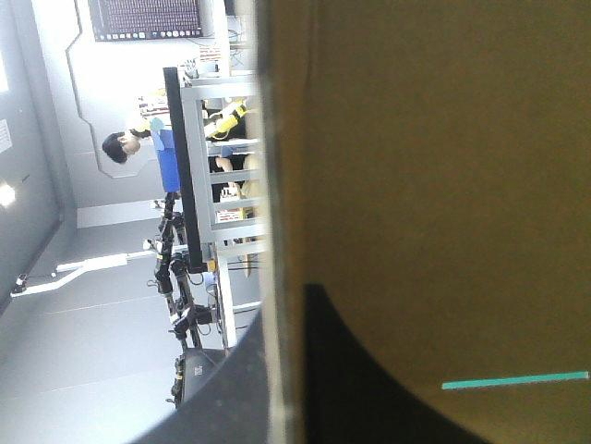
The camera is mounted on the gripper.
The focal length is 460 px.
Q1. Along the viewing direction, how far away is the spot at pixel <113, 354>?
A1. 10.3 ft or so.

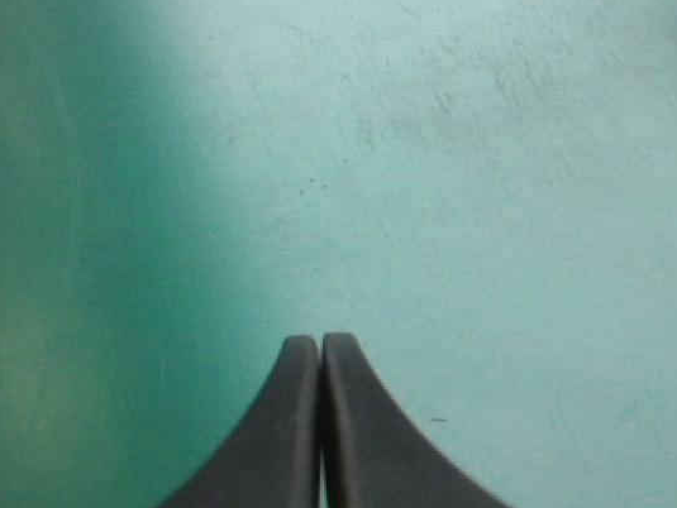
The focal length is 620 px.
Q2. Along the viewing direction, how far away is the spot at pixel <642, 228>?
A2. 1.3 ft or so.

